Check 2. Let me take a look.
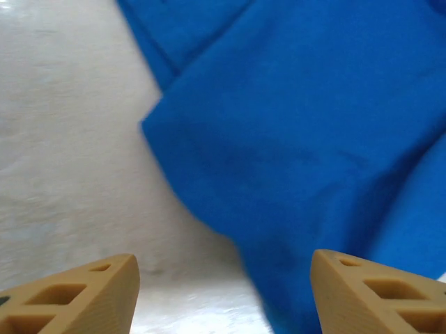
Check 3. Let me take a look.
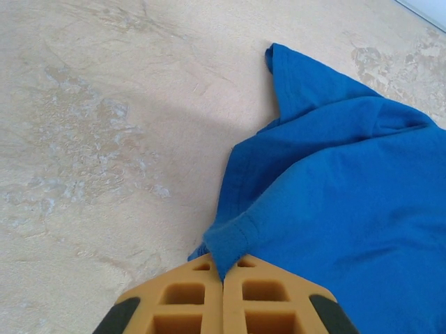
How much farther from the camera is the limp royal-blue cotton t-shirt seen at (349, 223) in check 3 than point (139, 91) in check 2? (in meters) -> 0.131 m.
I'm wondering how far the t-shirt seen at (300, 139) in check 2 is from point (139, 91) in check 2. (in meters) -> Approx. 0.086 m.
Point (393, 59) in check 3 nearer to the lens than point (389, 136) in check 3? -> No.
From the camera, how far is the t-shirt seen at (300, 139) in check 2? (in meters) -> Approx. 0.143 m.
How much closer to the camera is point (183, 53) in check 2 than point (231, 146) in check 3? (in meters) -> 0.120 m.
